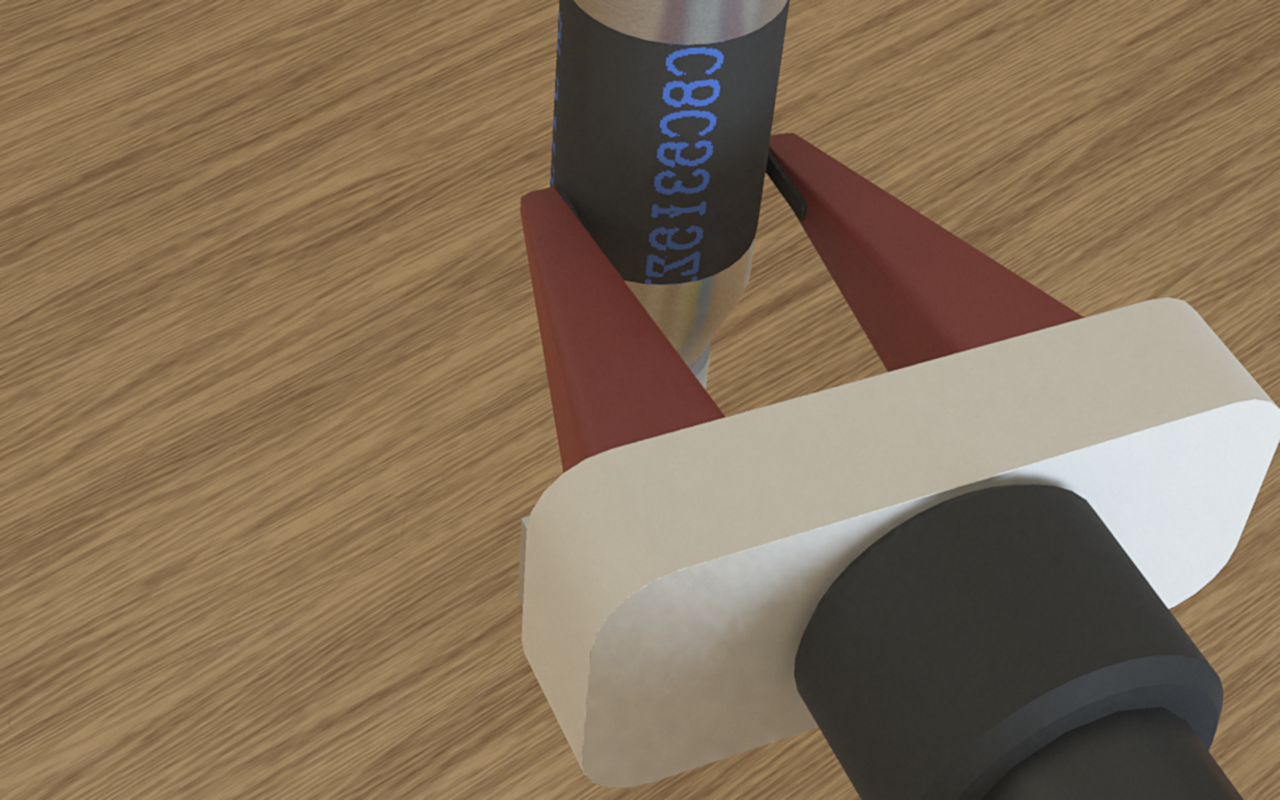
Am I right that the bottle @ (669, 147) is closer to the camera than the spot at (913, 200), or not? Yes or no? Yes
How far away does the spot at (1089, 626) sit from the point where this was shot (centimeters)? Just the number. 33
When you look at this picture and think about how far things are from the camera, which would you say is nearer, the spot at (630, 497) or the spot at (642, 196)? spot at (630, 497)
What is the distance between the camera and the spot at (940, 22) (centimeters)? Just the number. 102
